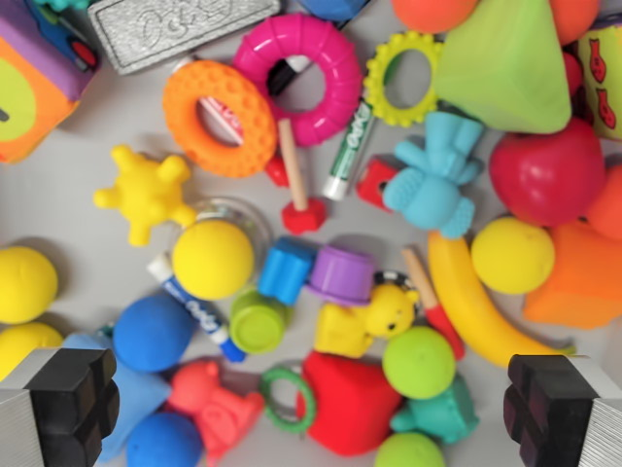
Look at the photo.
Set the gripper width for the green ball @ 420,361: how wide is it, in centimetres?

6.0cm or so.

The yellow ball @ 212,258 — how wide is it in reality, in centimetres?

6.2cm

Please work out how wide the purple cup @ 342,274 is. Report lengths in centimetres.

Close to 5.0cm.

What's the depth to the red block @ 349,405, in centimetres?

42.3cm or so.

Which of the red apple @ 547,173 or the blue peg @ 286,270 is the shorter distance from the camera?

The red apple, it seems.

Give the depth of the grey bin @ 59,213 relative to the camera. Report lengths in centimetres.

The camera is 41.1cm from the grey bin @ 59,213.

